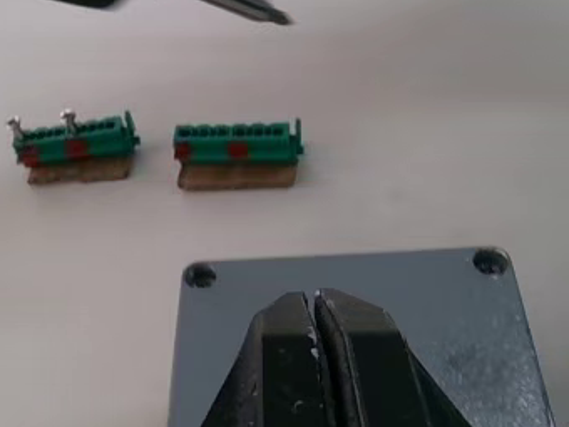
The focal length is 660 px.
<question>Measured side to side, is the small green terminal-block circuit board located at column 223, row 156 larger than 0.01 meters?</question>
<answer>Yes.</answer>
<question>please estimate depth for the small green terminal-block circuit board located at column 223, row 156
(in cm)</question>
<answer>22.6 centimeters.</answer>
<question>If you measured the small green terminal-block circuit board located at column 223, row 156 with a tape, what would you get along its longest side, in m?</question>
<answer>0.043 meters.</answer>
